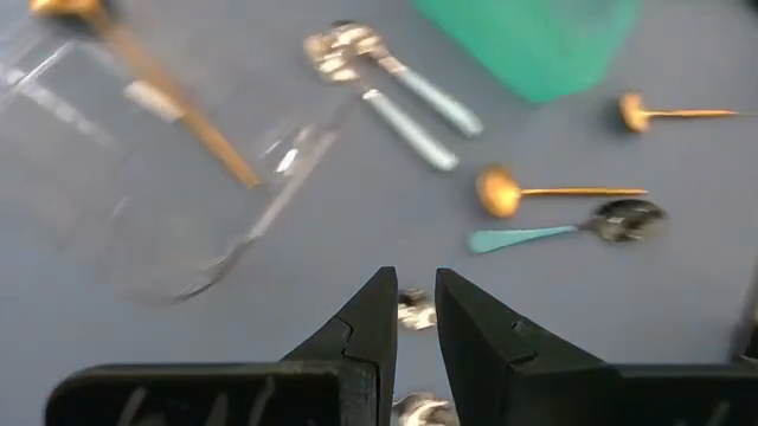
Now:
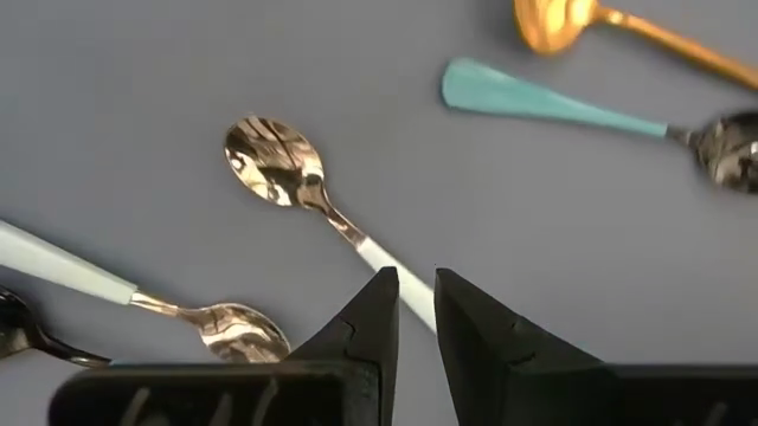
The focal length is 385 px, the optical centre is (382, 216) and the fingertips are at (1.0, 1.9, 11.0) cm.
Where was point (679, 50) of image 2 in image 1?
[566, 193]
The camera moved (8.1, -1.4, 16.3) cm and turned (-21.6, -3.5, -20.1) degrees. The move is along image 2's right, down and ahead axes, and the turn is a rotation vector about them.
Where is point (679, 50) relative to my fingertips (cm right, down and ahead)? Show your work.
In image 1: (566, 193)
Lens distortion: small
With the camera's turn undone = (566, 193) rotated by (21.6, 3.5, 20.1) degrees = (632, 116)
Parallax in y = 116 - 50 = 66 px
Pixels from centre = 116 - 216 = -100 px
Depth = (focal length * move down - pixels from centre * move ahead) / parallax = (385 * (-1.4) - (-100) * 16.3) / 66 = (-539 - (-1630)) / 66 = 1091 / 66 = 16.5 cm
Right of the camera ~ 12.9 cm
Down from the camera ~ -7.2 cm
From the fingertips = (right, down, depth) - fingertips = (12.9, -7.2, 16.5) - (1.0, 1.9, 11.0) = (11.9, -9.1, 5.5) cm
Between the fingers? no
